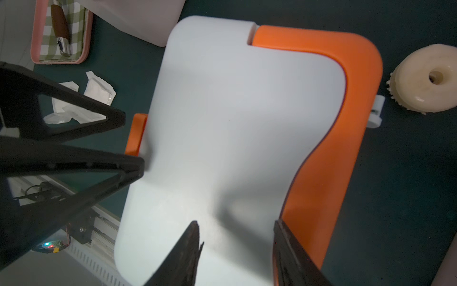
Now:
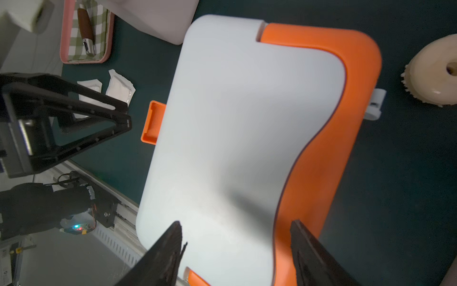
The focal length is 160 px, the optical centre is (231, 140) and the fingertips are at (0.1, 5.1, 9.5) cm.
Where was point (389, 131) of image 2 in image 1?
[375, 138]
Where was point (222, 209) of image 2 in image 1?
[214, 231]
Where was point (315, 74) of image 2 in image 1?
[312, 80]
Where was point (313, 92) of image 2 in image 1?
[309, 99]
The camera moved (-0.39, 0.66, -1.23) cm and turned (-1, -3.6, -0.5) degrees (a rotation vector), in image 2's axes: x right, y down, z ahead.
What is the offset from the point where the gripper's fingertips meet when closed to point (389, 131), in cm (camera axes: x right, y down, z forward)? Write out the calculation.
Same point in image 1: (375, 138)
Lens distortion: small
Without the rotation = (375, 138) rotated by (1, 3.6, 0.5) degrees = (394, 136)
Shift in x = 394 - 389 = 5 px, too small to triangulate
Depth by eye: about 21.3 cm
Right of the camera: about 20.9 cm
Down from the camera: about -1.1 cm
Offset = (right, down, depth) - fingertips = (20.9, -1.1, 21.3) - (0.1, 5.1, 9.5) = (20.8, -6.2, 11.8) cm
Between the fingers? no
